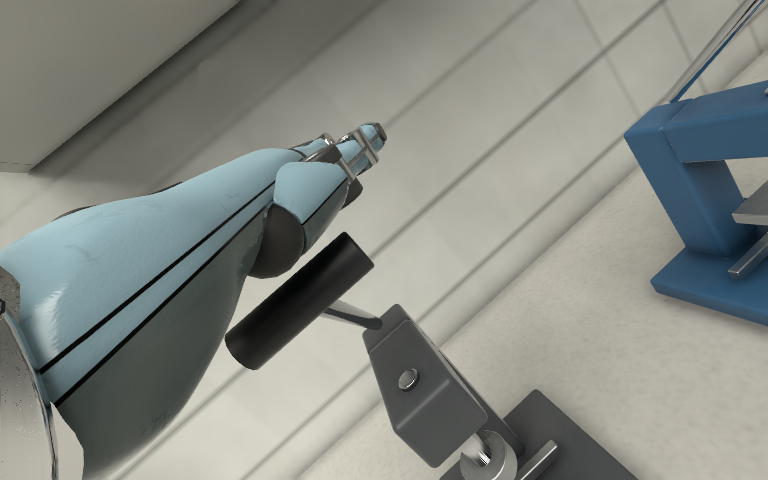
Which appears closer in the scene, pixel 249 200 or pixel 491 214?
pixel 249 200

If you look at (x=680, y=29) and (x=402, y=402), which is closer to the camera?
(x=402, y=402)

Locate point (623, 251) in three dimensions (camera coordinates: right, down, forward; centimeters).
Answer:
(36.8, 1.8, 52.7)

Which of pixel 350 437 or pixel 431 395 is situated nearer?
pixel 431 395

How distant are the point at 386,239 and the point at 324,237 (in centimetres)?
10.6

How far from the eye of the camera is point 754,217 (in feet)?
0.967

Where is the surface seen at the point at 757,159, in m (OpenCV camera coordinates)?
(0.538, -0.116, 0.493)

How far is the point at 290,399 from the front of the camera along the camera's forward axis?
601 millimetres

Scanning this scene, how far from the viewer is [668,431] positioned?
1.040 ft

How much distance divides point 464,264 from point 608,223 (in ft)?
0.848

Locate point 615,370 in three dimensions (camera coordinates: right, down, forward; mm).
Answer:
(266, 150, 393)

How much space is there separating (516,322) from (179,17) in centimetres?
64.7

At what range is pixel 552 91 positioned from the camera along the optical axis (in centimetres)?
61.4

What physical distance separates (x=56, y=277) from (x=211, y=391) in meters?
0.622

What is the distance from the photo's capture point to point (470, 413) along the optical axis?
8.47 inches

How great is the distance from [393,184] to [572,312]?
0.337 metres

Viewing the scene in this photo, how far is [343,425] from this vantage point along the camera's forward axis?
629 mm

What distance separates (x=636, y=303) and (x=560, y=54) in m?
0.443

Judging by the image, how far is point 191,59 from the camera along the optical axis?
1.631 feet

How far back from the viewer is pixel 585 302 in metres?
0.499

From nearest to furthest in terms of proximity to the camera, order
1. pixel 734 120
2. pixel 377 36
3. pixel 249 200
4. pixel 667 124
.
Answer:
pixel 249 200, pixel 734 120, pixel 667 124, pixel 377 36

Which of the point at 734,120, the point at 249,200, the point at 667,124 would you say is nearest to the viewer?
the point at 249,200

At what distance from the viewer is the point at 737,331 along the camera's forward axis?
0.342 m
